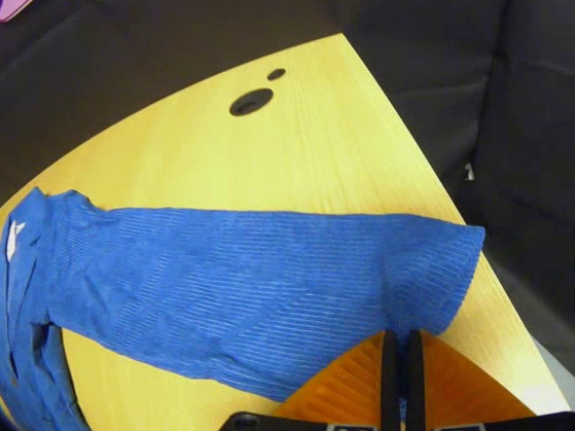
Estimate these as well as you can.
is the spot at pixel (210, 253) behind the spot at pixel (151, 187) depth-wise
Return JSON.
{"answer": false}
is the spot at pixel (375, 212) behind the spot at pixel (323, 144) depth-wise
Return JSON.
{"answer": false}
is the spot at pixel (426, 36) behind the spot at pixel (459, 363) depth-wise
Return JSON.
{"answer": true}
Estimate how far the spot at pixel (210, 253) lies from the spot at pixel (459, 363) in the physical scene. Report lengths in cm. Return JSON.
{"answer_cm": 17.9}
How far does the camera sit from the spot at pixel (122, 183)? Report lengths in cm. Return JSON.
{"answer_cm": 37.4}
